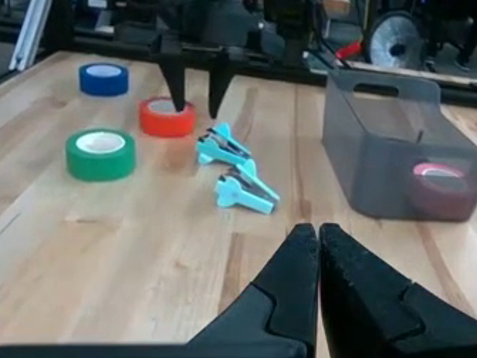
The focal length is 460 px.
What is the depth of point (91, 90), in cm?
58.3
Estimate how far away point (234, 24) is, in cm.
50.1
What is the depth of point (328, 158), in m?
0.516
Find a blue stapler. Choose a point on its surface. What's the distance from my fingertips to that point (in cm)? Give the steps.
Where the fingertips would meet: pixel (327, 252), depth ≈ 10.9 cm
Blue stapler: pixel (243, 189), depth ≈ 41.1 cm
Forward = object depth - fingertip depth = 41.1 - 10.9 = 30.2 cm
Right of the fingertips ≈ -4.5 cm
Down from the fingertips ≈ -0.4 cm
Distance = √(forward² + right² + down²) = √(30.2² + (-4.5)² + (-0.4)²) = 30.5 cm
